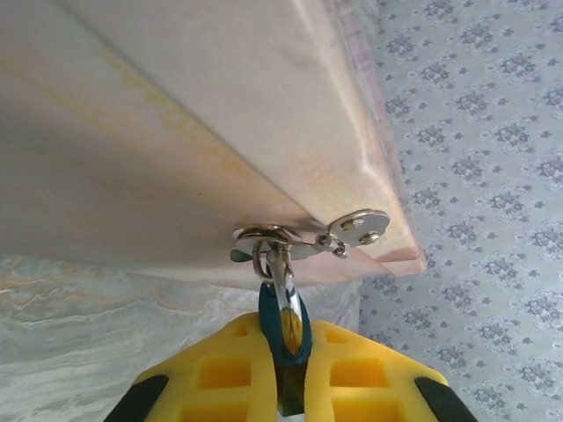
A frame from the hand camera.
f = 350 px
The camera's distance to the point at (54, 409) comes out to 15 centimetres.
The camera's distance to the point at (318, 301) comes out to 43 centimetres.
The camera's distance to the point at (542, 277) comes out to 57 centimetres.
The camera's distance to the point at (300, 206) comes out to 7 centimetres.
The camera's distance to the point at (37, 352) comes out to 14 centimetres.
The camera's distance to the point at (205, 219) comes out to 8 centimetres.
